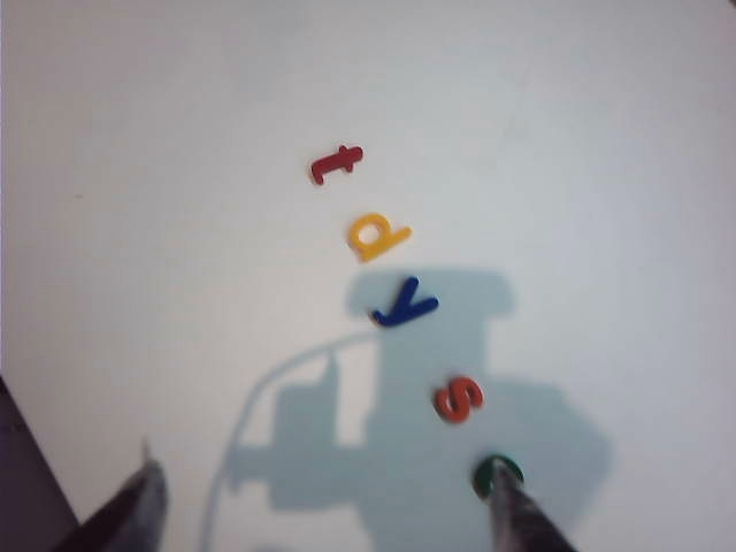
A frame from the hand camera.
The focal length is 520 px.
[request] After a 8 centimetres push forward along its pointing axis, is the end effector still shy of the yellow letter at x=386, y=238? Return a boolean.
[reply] true
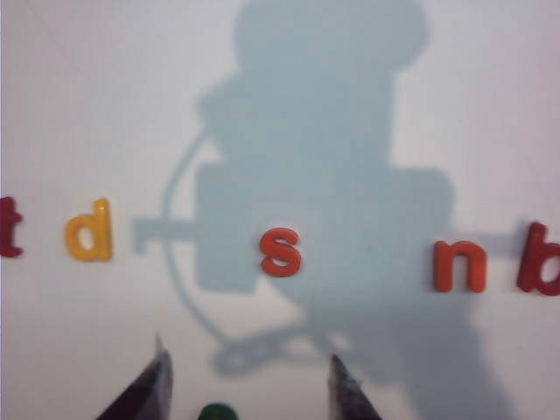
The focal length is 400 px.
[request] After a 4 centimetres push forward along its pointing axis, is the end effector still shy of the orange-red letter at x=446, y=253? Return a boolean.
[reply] true
